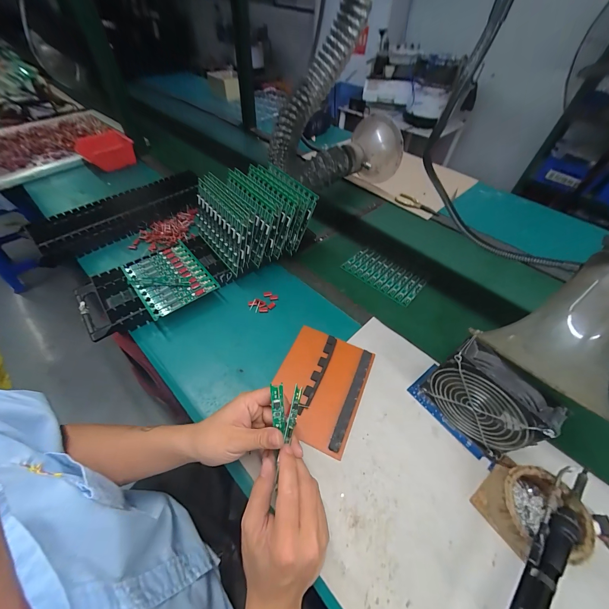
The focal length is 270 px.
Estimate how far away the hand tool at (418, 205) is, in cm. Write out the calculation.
Edge pixels: (395, 197), (439, 215)
Physical span across the line of sight ≈ 13.8 cm
Apparent span = √((439 − 395)² + (215 − 197)²) = 48 px
Distance from the camera = focal length × physical span ÷ apparent span = 270 × 13.8 ÷ 48 = 77.6 cm
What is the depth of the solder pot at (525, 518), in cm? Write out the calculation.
Edge pixels: (493, 465), (581, 563)
Physical span across the line of sight ≈ 15.1 cm
Apparent span = √((581 − 493)² + (563 − 465)²) = 132 px
Distance from the camera = focal length × physical span ÷ apparent span = 270 × 15.1 ÷ 132 = 30.9 cm
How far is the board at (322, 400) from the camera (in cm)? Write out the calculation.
Edge pixels: (341, 339), (301, 441)
Physical span across the line of sight ≈ 17.1 cm
Apparent span = √((341 − 301)² + (441 − 339)²) = 110 px
Distance from the camera = focal length × physical span ÷ apparent span = 270 × 17.1 ÷ 110 = 42.0 cm
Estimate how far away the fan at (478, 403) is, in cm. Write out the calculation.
Edge pixels: (451, 355), (554, 439)
Physical span across the line of sight ≈ 17.4 cm
Apparent span = √((554 − 451)² + (439 − 355)²) = 133 px
Distance from the camera = focal length × physical span ÷ apparent span = 270 × 17.4 ÷ 133 = 35.3 cm
